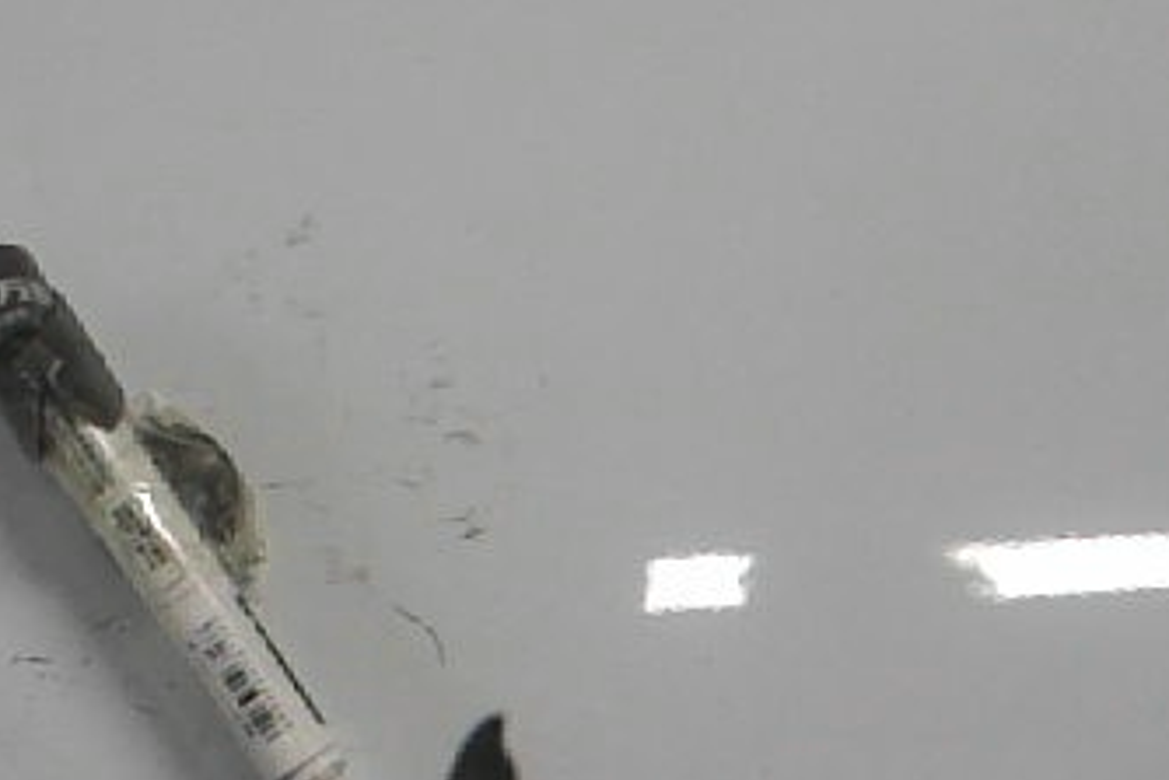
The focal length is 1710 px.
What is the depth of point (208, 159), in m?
0.334
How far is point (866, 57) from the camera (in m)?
0.330
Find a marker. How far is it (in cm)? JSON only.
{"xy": [12, 327], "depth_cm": 30.1}
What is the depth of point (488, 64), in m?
0.334
